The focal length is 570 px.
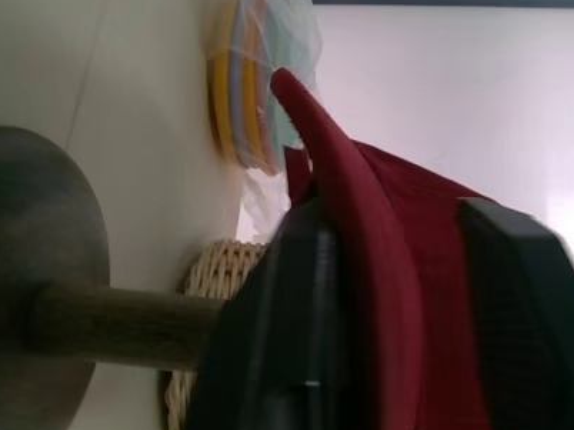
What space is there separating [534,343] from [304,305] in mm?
27

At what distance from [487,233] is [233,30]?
0.374m

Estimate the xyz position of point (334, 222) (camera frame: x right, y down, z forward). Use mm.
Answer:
(7, 1, 79)

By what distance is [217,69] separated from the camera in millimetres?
422

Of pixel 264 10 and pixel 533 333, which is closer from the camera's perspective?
pixel 533 333

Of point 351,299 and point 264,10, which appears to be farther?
point 264,10

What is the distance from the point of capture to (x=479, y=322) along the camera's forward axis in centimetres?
8.0

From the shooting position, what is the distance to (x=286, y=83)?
10.4cm

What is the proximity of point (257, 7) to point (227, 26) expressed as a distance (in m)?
0.028

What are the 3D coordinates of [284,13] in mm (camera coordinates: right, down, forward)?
(-1, -150, 409)

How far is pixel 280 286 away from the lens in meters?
0.067

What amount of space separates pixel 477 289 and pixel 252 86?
359 millimetres

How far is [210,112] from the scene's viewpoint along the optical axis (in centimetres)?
45.1

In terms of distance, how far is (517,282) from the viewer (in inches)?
2.69

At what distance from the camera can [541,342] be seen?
0.063m

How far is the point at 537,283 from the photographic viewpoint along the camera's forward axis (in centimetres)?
6.7

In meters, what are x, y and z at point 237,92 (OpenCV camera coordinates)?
(-0.037, -0.093, 0.420)

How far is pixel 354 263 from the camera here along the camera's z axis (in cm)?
7.6

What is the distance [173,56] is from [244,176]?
0.669ft

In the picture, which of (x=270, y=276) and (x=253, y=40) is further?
(x=253, y=40)
